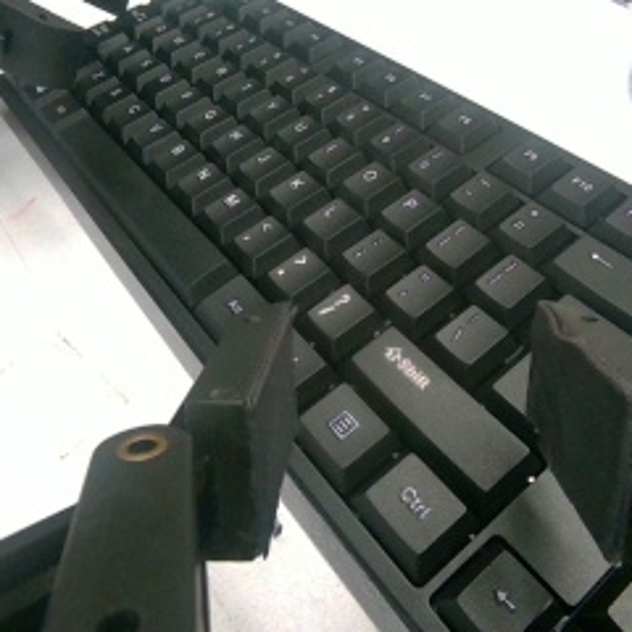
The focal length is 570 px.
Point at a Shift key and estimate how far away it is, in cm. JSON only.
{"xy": [480, 459], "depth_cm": 12.2}
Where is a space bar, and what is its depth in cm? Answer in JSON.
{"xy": [193, 269], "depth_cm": 16.7}
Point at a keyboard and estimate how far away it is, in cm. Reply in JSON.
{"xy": [283, 172], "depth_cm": 18.8}
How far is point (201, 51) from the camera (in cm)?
24.3
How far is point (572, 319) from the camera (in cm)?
9.1
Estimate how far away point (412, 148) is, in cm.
18.6
